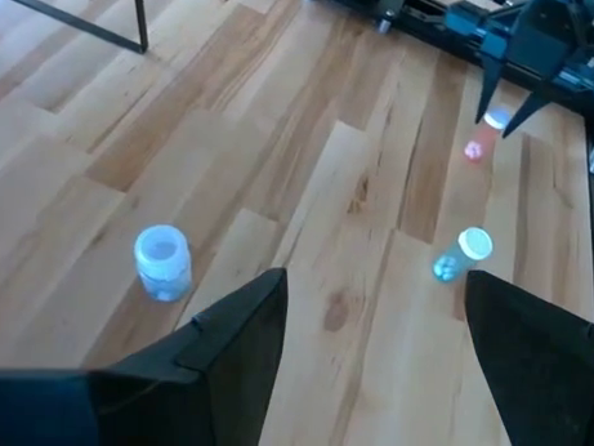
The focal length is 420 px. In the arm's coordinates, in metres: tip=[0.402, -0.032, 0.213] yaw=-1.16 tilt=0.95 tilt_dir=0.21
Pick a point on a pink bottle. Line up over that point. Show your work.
Pink bottle: at (496, 117)
Spot straight below the gripper: (274, 412)
Offset right in the picture ≈ 0.194 m
Offset up in the picture ≈ 0.279 m
Picture right, in the arm's axes = (cos(yaw), sin(yaw)) = (cos(-1.16), sin(-1.16)) = (0.399, -0.917)
Picture up, in the arm's axes = (-sin(yaw), cos(yaw)) = (0.917, 0.399)
Move = offset right × picture right + offset up × picture up = 0.194 × (0.399, -0.917) + 0.279 × (0.917, 0.399) = (0.333, -0.067) m
Target = tip + move = (0.402, -0.032) + (0.333, -0.067) = (0.735, -0.099) m
Length of the move = √(0.333² + (-0.067)²) = 0.340 m
Lined up before moving (within 0.02 m)? 0.340 ≥ 0.02, so no
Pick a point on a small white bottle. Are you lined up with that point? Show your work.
Small white bottle: at (161, 250)
Spot straight below the gripper: (274, 412)
Offset right in the picture ≈ -0.087 m
Offset up in the picture ≈ 0.083 m
Picture right, in the arm's axes = (cos(yaw), sin(yaw)) = (cos(-1.16), sin(-1.16)) = (0.399, -0.917)
Picture up, in the arm's axes = (-sin(yaw), cos(yaw)) = (0.917, 0.399)
Move = offset right × picture right + offset up × picture up = -0.087 × (0.399, -0.917) + 0.083 × (0.917, 0.399) = (0.041, 0.113) m
Target = tip + move = (0.402, -0.032) + (0.041, 0.113) = (0.443, 0.081) m
Length of the move = √(0.041² + 0.113²) = 0.120 m
Lined up (within 0.02 m)? 0.120 ≥ 0.02, so no
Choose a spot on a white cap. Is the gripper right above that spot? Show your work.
White cap: at (474, 239)
Spot straight below the gripper: (274, 412)
Offset right in the picture ≈ 0.144 m
Offset up in the picture ≈ 0.128 m
Picture right, in the arm's axes = (cos(yaw), sin(yaw)) = (cos(-1.16), sin(-1.16)) = (0.399, -0.917)
Picture up, in the arm's axes = (-sin(yaw), cos(yaw)) = (0.917, 0.399)
Move = offset right × picture right + offset up × picture up = 0.144 × (0.399, -0.917) + 0.128 × (0.917, 0.399) = (0.175, -0.081) m
Target = tip + move = (0.402, -0.032) + (0.175, -0.081) = (0.577, -0.113) m
Length of the move = √(0.175² + (-0.081)²) = 0.193 m
Lined up (within 0.02 m)? 0.193 ≥ 0.02, so no
